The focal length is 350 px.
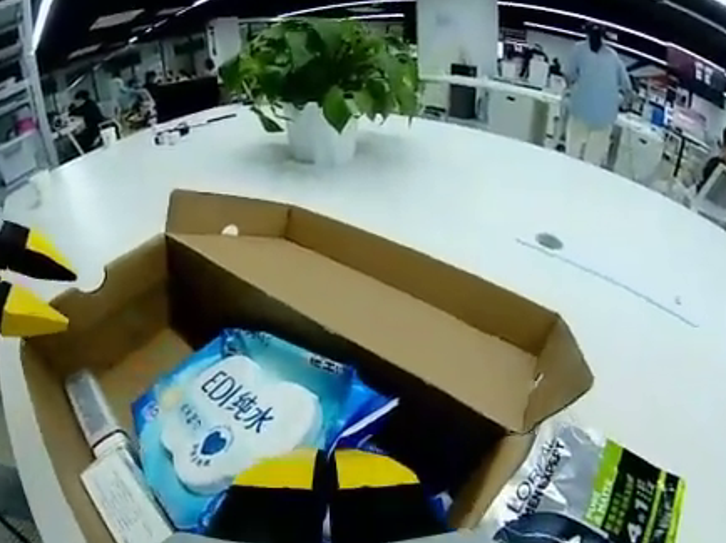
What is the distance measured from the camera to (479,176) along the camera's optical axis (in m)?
0.623

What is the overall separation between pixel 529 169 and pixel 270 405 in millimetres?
727

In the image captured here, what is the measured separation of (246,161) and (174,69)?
6377mm

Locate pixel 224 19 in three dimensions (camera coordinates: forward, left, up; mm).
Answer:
(4946, 2375, 4780)

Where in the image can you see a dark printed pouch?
(591, 517)

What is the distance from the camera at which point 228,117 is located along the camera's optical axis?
123.5 centimetres

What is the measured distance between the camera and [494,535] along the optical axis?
154 millimetres

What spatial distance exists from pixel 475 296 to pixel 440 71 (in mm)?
5653

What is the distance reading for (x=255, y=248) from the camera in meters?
0.305

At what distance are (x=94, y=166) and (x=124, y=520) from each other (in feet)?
3.976

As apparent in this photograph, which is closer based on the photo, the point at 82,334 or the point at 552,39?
the point at 82,334

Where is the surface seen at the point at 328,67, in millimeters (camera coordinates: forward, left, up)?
(513, 48, 339)

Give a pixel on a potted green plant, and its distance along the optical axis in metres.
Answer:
(323,76), 0.522 metres

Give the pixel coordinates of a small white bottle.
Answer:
(92, 405)

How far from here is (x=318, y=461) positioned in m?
0.096

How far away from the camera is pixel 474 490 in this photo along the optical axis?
0.117 metres

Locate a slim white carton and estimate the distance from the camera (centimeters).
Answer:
(124, 502), 10.9 centimeters

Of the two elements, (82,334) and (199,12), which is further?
(199,12)

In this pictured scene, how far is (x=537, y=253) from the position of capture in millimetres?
407

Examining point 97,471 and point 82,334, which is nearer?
point 97,471

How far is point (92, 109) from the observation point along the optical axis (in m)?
4.026
